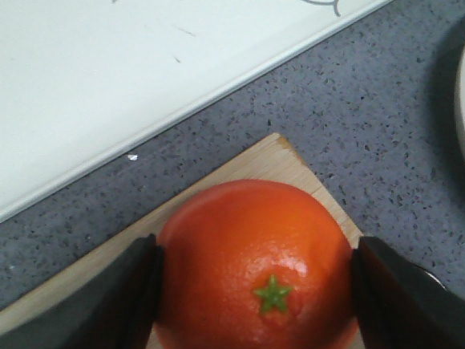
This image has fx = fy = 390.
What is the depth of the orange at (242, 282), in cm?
11.2
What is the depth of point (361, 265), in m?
0.114
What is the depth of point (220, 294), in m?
0.102
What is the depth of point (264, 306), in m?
0.100
